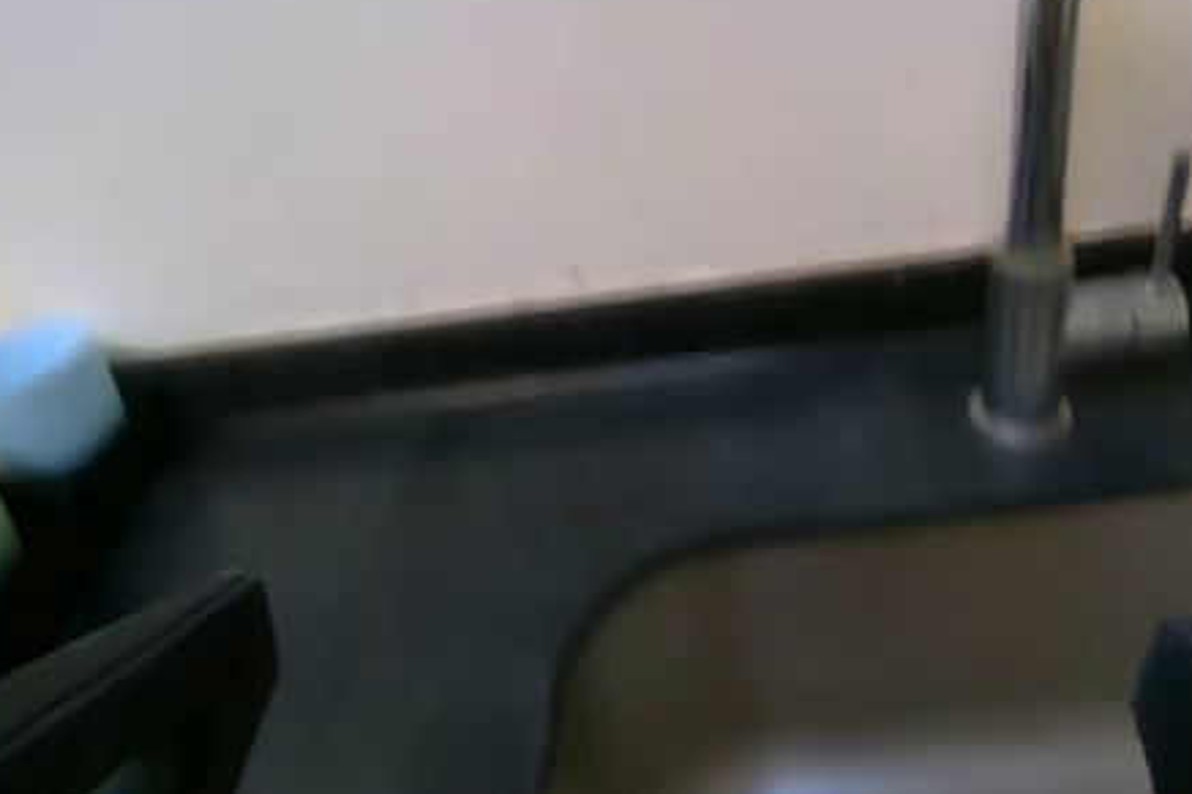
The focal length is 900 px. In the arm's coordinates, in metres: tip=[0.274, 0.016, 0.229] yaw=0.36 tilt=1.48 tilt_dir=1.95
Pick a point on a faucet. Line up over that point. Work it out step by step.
Faucet: at (1035, 129)
Spot straight below the gripper: below the image
Offset right in the image ≈ 0.122 m
Offset up in the image ≈ 0.298 m
Image right, in the arm's axes = (cos(yaw), sin(yaw)) = (cos(0.36), sin(0.36)) = (0.936, 0.352)
Image up, in the arm's axes = (-sin(yaw), cos(yaw)) = (-0.352, 0.936)
Move = offset right × image right + offset up × image up = 0.122 × (0.936, 0.352) + 0.298 × (-0.352, 0.936) = (0.009, 0.322) m
New position = tip + move = (0.274, 0.016) + (0.009, 0.322) = (0.283, 0.338) m
Length of the move = √(0.009² + 0.322²) = 0.322 m
Lined up already (within 0.02 m)? 0.322 ≥ 0.02, so no
